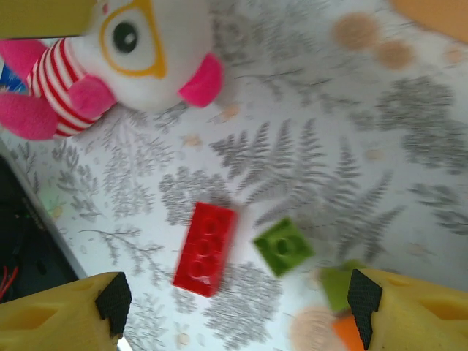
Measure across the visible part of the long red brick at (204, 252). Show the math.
Physical size ~ 6.4 cm
Endpoints: (193, 292), (218, 206)
Apparent size = sqrt((218 - 193)**2 + (292 - 206)**2) = 90 px
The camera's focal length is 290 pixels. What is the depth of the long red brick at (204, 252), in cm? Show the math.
Depth = focal length * physical size / apparent size = 290 * 6.4 / 90 = 20.6 cm
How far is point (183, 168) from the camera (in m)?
0.26
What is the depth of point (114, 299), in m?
0.08
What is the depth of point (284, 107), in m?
0.25
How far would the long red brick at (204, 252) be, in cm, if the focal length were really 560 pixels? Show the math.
Depth = focal length * physical size / apparent size = 560 * 6.4 / 90 = 39.8 cm
